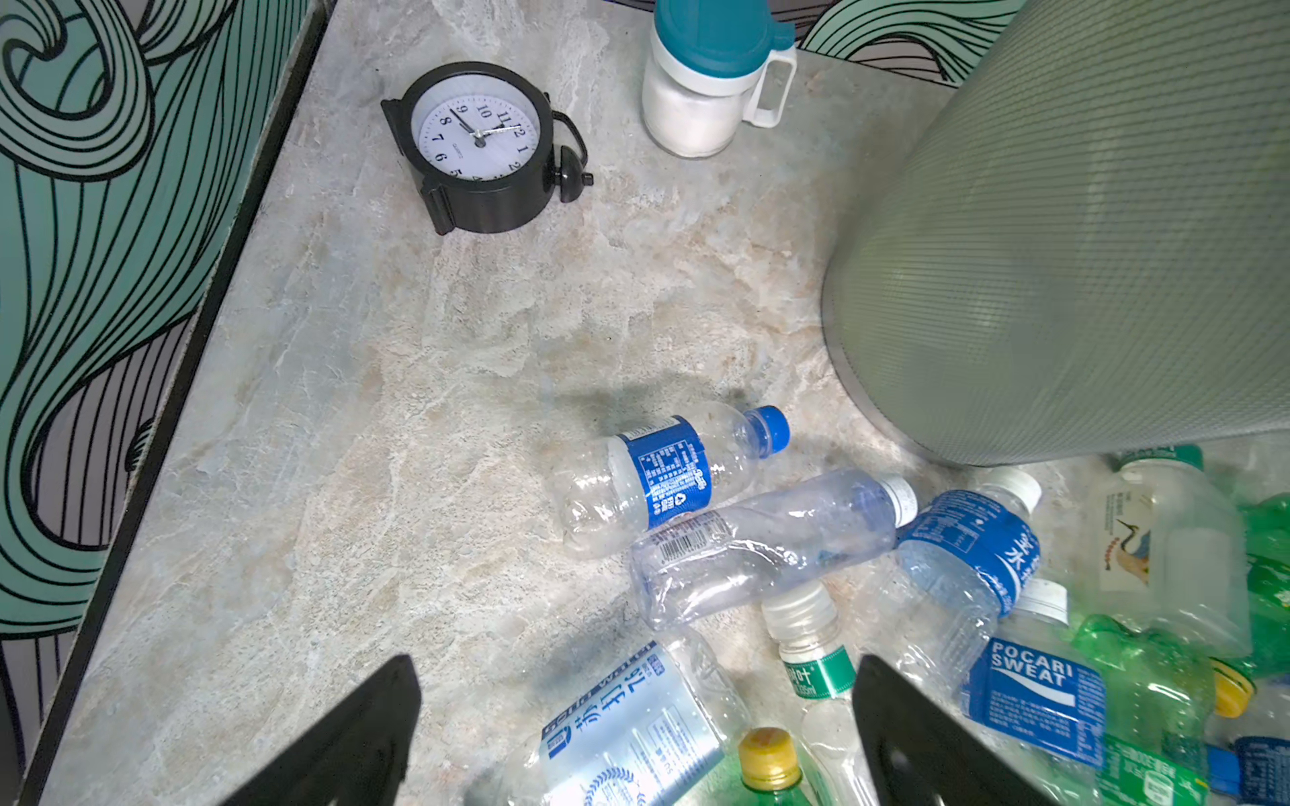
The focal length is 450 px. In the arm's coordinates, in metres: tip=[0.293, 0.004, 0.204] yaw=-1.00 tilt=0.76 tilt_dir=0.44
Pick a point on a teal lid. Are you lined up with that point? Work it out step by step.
Teal lid: pixel (723, 37)
Spot straight below the gripper: (591, 597)
Gap right in the picture ≈ 0.079 m
Gap up in the picture ≈ 0.336 m
Picture right, in the arm's axes = (cos(yaw), sin(yaw)) = (cos(-1.00), sin(-1.00)) = (0.540, -0.841)
Picture up, in the arm's axes = (-sin(yaw), cos(yaw)) = (0.841, 0.540)
Move = gap right * picture right + gap up * picture up = 0.079 * (0.540, -0.841) + 0.336 * (0.841, 0.540) = (0.325, 0.115) m
Goal = tip + move = (0.293, 0.004) + (0.325, 0.115) = (0.618, 0.119) m
Length of the move = sqrt(0.325^2 + 0.115^2) = 0.345 m
Lined up (within 0.02 m)? 0.345 >= 0.02, so no
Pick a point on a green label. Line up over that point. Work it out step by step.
Green label: pixel (822, 678)
Spot straight below the gripper: (591, 597)
Gap right in the picture ≈ 0.126 m
Gap up in the picture ≈ -0.039 m
Picture right, in the arm's axes = (cos(yaw), sin(yaw)) = (cos(-1.00), sin(-1.00)) = (0.540, -0.841)
Picture up, in the arm's axes = (-sin(yaw), cos(yaw)) = (0.841, 0.540)
Move = gap right * picture right + gap up * picture up = 0.126 * (0.540, -0.841) + (-0.039) * (0.841, 0.540) = (0.035, -0.127) m
Goal = tip + move = (0.293, 0.004) + (0.035, -0.127) = (0.328, -0.123) m
Length of the move = sqrt(0.035^2 + (-0.127)^2) = 0.132 m
Lined up already (within 0.02 m)? 0.132 >= 0.02, so no
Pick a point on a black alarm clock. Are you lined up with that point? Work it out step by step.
Black alarm clock: pixel (472, 121)
Spot straight below the gripper: (591, 597)
Gap right in the picture ≈ -0.092 m
Gap up in the picture ≈ 0.303 m
Picture right, in the arm's axes = (cos(yaw), sin(yaw)) = (cos(-1.00), sin(-1.00)) = (0.540, -0.841)
Picture up, in the arm's axes = (-sin(yaw), cos(yaw)) = (0.841, 0.540)
Move = gap right * picture right + gap up * picture up = -0.092 * (0.540, -0.841) + 0.303 * (0.841, 0.540) = (0.205, 0.241) m
Goal = tip + move = (0.293, 0.004) + (0.205, 0.241) = (0.498, 0.245) m
Length of the move = sqrt(0.205^2 + 0.241^2) = 0.316 m
Lined up (within 0.02 m)? 0.316 >= 0.02, so no
